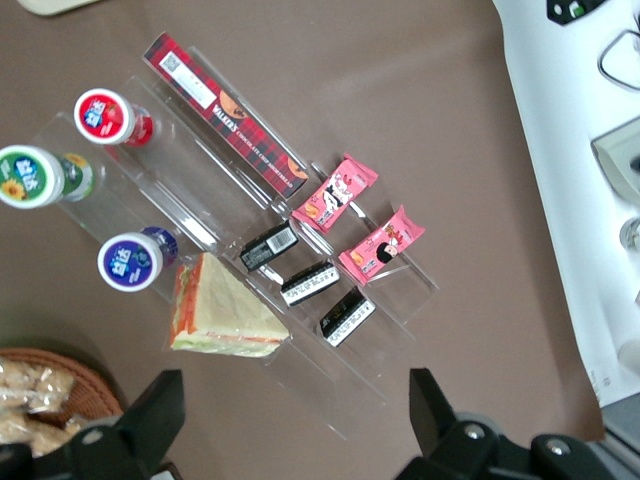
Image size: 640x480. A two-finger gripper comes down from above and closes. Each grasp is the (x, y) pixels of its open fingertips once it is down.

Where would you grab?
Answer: [[324, 169], [344, 215]]

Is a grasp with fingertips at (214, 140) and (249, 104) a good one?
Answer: Yes

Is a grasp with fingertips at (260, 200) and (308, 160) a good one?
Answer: No

